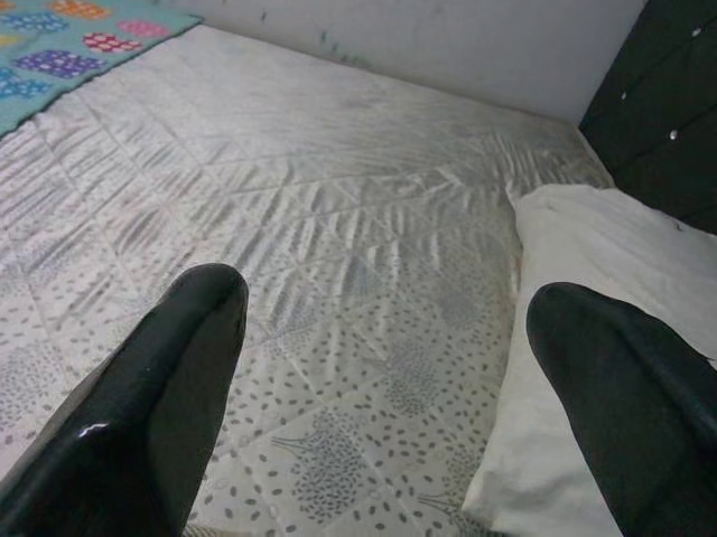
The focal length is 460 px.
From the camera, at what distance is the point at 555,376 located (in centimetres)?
9.3

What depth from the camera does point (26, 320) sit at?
18.67 inches

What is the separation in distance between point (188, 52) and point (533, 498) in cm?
122.0

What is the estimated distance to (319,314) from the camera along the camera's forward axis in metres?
0.577

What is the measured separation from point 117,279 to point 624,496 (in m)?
0.581

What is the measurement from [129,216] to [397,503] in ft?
1.663

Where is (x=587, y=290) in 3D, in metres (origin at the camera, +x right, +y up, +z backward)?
(0.045, -0.004, -0.092)

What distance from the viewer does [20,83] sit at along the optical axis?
838mm

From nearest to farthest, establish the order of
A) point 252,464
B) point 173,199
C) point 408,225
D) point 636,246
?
point 252,464 < point 636,246 < point 173,199 < point 408,225

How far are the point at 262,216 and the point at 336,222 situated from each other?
11.8cm

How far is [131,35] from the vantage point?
1.126m

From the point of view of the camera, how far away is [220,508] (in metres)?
0.383

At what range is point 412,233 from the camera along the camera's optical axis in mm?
772

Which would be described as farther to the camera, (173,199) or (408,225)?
(408,225)

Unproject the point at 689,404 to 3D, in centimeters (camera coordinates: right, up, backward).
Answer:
(4.3, -1.8, -6.1)

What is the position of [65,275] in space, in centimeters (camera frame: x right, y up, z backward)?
(-35.2, -0.8, -52.9)

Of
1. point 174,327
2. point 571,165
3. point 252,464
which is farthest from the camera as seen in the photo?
point 571,165

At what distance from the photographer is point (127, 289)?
0.534 m

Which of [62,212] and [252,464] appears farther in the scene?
[62,212]

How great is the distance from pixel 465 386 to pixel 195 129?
2.226ft

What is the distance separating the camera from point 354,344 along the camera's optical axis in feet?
1.821

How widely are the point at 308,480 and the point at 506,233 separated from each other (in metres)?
0.597

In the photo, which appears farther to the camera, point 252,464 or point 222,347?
point 252,464
